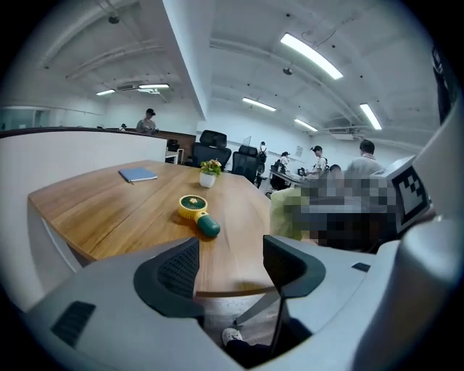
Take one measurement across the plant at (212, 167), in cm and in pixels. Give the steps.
Actual size ~ 9.7 cm
Edge pixels: (201, 167), (220, 167)
Apparent size = 220 - 201 = 19 px
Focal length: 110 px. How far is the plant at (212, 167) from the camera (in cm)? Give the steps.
Distance = focal length * actual size / apparent size = 110 * 9.7 / 19 = 56.2 cm
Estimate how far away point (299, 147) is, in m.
5.247
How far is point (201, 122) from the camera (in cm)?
444.8
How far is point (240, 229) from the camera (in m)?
0.292
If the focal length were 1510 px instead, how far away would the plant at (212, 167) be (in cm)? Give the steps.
Distance = focal length * actual size / apparent size = 1510 * 9.7 / 19 = 770.9 cm
